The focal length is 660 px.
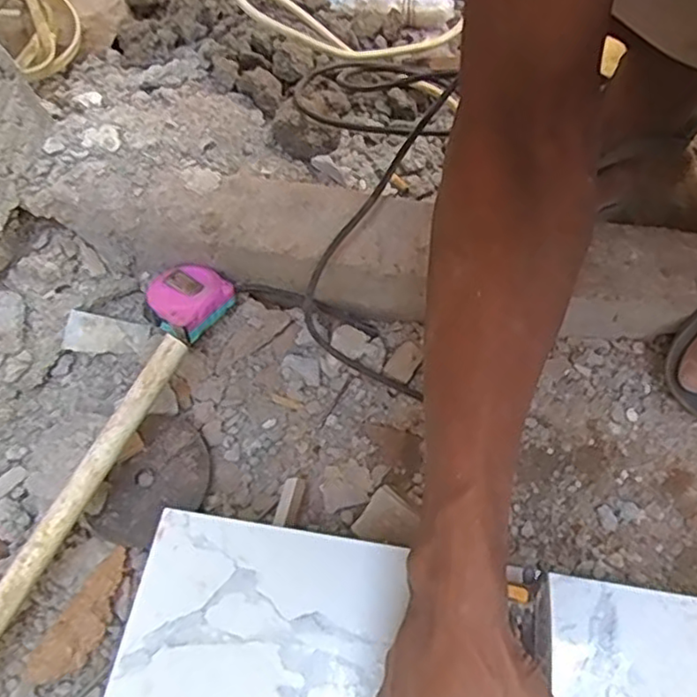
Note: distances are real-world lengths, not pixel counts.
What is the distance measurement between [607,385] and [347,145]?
33.2 centimetres

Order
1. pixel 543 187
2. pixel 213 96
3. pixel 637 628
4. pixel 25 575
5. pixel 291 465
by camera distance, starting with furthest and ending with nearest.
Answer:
pixel 213 96
pixel 291 465
pixel 25 575
pixel 637 628
pixel 543 187

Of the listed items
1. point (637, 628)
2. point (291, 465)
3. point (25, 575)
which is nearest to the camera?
point (637, 628)

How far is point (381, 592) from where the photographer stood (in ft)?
1.328

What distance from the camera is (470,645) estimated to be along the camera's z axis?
0.290m

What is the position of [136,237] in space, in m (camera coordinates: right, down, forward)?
(-0.178, -0.094, 0.555)

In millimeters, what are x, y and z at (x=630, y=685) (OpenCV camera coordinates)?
(159, 190, 375)

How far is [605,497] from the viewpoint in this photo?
1.637 ft

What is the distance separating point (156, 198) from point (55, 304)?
4.82 inches

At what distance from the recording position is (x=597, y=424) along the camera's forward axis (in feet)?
1.686

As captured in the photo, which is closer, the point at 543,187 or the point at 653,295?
the point at 543,187

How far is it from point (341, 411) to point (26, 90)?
372mm

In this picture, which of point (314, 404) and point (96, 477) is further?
point (314, 404)

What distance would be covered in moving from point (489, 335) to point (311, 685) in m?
0.233

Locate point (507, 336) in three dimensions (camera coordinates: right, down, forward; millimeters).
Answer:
(74, -6, 305)

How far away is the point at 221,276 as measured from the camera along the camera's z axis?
0.564 metres

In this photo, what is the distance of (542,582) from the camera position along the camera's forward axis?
358 millimetres

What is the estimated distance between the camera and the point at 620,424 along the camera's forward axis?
50.8cm

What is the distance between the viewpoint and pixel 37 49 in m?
0.659

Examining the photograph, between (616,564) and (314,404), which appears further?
(314,404)

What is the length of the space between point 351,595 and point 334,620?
1.7 cm

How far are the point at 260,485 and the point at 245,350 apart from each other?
0.118 metres

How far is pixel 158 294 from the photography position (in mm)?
551
